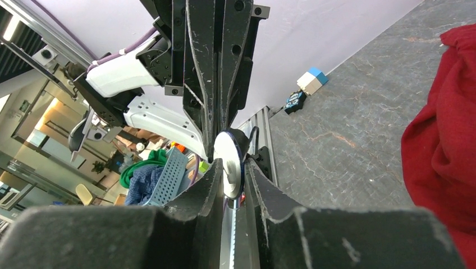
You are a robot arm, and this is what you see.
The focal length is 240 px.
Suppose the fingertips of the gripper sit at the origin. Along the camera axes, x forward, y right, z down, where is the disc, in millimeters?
[1, -4, -6]
